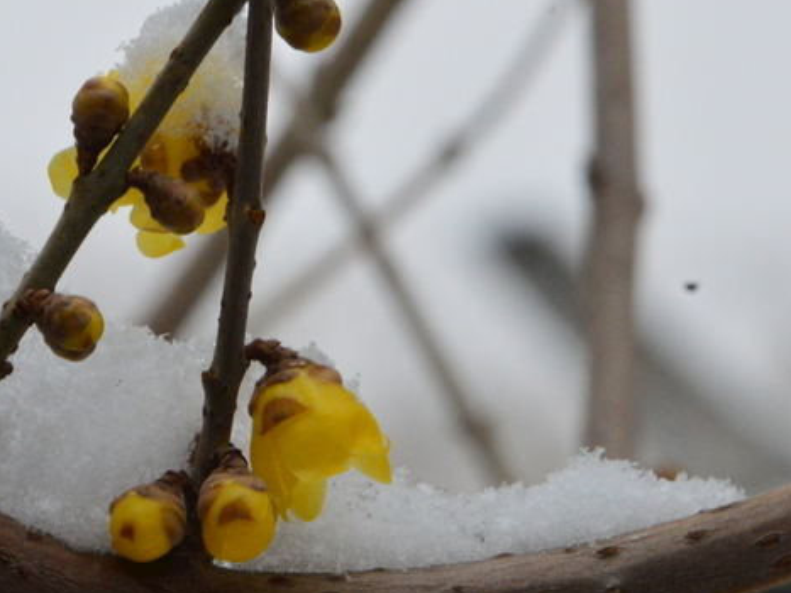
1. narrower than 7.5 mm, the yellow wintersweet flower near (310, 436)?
nope
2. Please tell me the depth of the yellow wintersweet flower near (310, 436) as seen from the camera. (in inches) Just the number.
8.8
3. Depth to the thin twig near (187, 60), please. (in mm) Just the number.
223
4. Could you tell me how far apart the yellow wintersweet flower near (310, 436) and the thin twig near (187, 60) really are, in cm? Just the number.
4.6
